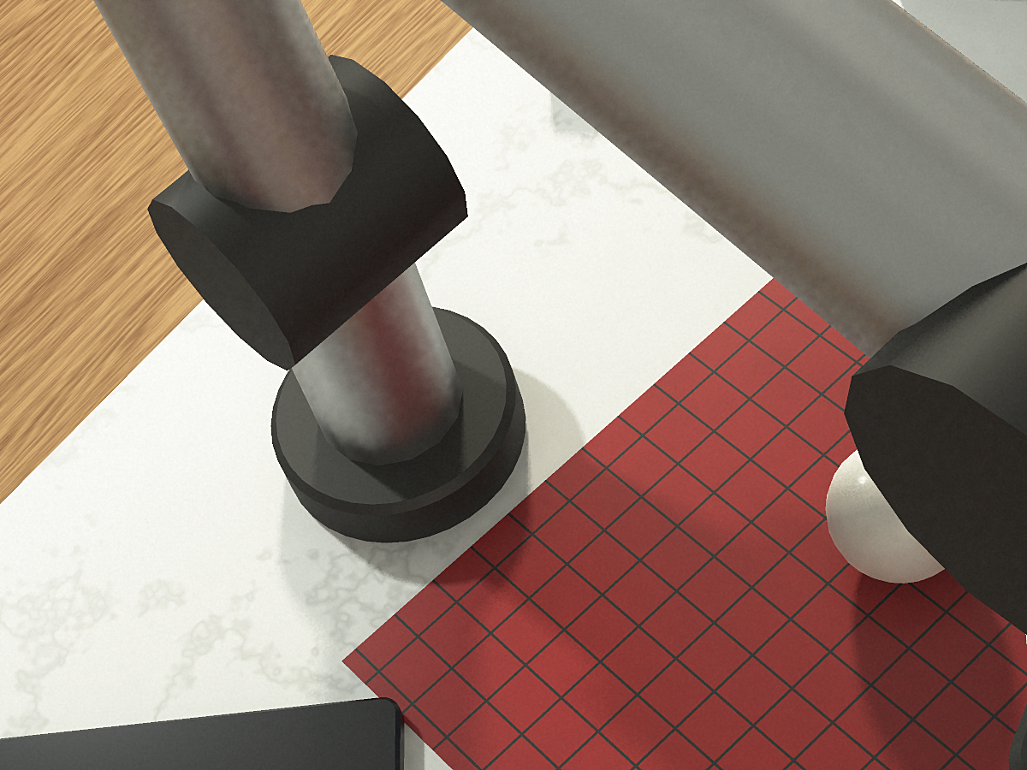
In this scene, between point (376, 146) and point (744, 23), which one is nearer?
point (744, 23)

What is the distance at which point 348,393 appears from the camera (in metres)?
1.047

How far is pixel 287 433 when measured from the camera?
1121 mm

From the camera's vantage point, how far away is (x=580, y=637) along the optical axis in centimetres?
106.2

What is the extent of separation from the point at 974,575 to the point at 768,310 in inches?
23.20

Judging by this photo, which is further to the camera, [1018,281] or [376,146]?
[376,146]

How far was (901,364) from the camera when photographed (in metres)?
0.516

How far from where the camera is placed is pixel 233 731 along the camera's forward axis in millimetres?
1056

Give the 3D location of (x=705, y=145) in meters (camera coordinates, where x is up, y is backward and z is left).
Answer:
(0.060, -0.559, -0.049)

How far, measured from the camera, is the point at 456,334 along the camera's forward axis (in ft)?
3.727

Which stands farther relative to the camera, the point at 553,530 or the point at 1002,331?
the point at 553,530

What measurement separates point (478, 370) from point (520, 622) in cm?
13.3

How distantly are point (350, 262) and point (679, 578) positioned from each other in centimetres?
23.8

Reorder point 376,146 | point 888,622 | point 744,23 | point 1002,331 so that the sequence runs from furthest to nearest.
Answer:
point 888,622, point 376,146, point 744,23, point 1002,331

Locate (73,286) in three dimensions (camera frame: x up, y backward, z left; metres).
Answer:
(0.104, -2.331, 0.464)

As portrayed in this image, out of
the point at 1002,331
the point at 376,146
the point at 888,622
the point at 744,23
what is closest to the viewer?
the point at 1002,331

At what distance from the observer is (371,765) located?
1031 mm

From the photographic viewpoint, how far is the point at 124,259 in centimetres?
233.8

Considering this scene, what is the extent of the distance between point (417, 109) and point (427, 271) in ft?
0.393

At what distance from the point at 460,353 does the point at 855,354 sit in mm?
200

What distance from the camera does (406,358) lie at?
104.2cm

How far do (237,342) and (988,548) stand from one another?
71.4 centimetres

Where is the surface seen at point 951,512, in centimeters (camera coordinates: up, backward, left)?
(-3.2, -55.0, -10.9)
